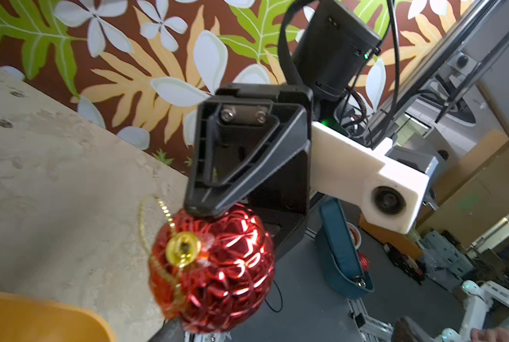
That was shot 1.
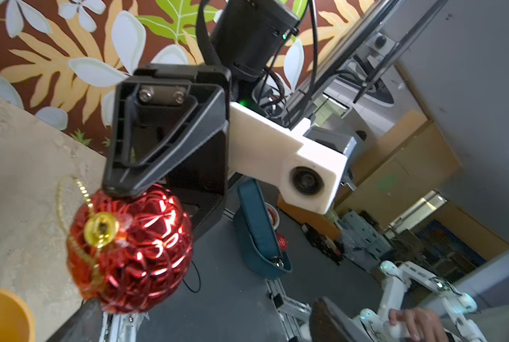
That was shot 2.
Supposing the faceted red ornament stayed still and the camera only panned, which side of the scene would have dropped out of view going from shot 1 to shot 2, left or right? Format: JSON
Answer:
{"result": "left"}
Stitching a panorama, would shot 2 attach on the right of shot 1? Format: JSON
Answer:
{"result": "yes"}
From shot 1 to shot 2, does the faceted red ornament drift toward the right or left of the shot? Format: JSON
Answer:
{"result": "left"}
